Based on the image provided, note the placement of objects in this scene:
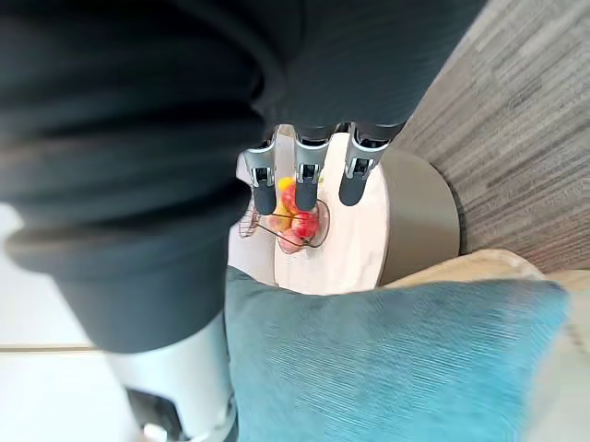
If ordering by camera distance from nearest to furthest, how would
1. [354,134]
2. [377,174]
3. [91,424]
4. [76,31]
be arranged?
[76,31], [354,134], [377,174], [91,424]

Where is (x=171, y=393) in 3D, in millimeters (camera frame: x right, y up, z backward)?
(-28, -39, -68)

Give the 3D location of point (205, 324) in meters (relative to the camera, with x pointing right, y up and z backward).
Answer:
(-0.020, -0.022, -0.066)

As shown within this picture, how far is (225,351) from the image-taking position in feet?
0.252

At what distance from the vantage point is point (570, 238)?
484 mm

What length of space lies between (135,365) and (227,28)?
71 millimetres

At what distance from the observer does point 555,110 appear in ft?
1.699

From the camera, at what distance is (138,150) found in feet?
0.147

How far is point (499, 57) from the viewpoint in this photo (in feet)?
2.027

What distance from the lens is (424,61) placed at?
64 mm

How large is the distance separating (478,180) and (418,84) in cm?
70.1

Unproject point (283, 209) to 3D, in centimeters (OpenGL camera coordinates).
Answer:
(-1.2, 6.6, -76.8)

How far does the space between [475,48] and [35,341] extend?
54.66 inches

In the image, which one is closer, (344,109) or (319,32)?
(319,32)

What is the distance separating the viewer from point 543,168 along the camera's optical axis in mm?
529

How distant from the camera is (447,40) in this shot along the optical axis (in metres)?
0.060

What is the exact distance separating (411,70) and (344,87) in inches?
0.63

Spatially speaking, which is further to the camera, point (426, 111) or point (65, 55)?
point (426, 111)

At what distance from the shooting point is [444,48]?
6.2cm

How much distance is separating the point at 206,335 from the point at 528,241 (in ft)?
2.244

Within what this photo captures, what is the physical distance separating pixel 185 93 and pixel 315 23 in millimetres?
28

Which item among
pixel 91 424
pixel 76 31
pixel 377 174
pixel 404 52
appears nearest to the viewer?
pixel 76 31

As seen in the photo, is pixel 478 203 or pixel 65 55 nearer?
pixel 65 55
